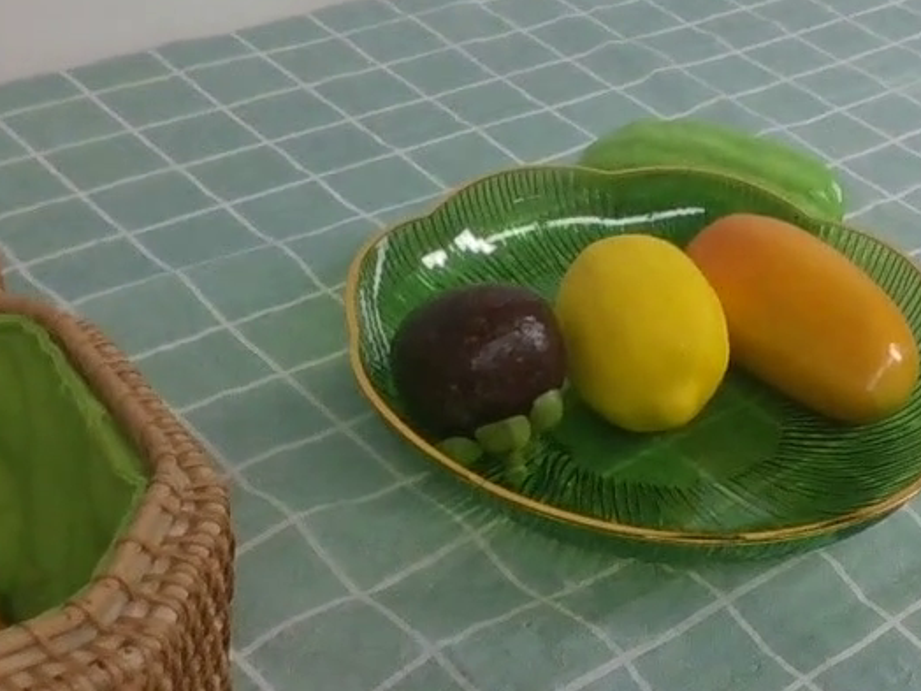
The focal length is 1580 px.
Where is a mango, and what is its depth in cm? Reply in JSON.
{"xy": [818, 327], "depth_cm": 59.6}
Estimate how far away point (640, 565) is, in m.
0.55
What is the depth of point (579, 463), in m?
0.58
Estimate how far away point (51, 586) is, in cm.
42.6
